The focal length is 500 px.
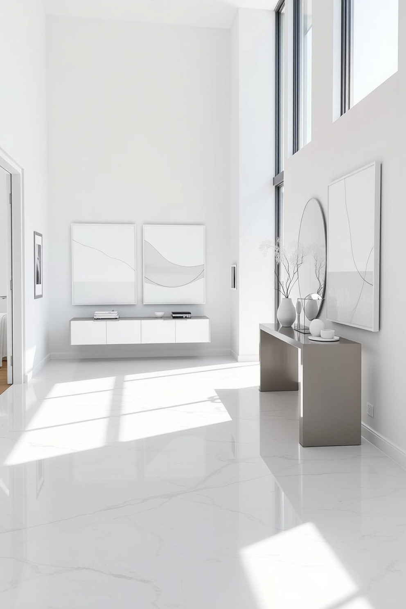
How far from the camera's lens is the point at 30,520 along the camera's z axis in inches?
100.0

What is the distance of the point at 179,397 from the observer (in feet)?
17.1

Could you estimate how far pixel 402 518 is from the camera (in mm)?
2555

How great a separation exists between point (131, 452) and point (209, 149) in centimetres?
548

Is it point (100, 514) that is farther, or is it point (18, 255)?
point (18, 255)

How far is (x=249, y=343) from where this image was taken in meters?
7.38

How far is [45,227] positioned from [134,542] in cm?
573

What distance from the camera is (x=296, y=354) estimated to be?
5336mm

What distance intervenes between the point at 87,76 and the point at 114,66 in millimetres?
433

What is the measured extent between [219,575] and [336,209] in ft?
10.5

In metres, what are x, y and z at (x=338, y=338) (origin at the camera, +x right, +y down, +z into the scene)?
(1.06, 0.26, 3.96)

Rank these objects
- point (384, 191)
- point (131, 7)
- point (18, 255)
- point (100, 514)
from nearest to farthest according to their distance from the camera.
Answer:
1. point (100, 514)
2. point (384, 191)
3. point (18, 255)
4. point (131, 7)

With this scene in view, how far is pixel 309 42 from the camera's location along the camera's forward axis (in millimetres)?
5836

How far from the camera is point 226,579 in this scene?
2.03 m

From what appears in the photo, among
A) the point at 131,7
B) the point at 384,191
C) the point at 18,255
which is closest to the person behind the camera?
the point at 384,191

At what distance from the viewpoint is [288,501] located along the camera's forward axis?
2.76 meters

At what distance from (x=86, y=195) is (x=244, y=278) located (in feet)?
8.75

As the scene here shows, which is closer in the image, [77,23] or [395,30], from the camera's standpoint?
[395,30]

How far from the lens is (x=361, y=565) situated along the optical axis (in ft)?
6.97

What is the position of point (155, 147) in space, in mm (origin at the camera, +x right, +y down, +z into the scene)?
(-723, -2387, 7648)

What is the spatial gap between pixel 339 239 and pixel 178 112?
14.4 feet

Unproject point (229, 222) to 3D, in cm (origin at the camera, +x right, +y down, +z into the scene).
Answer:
(42, -127, 787)

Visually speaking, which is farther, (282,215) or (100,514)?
(282,215)
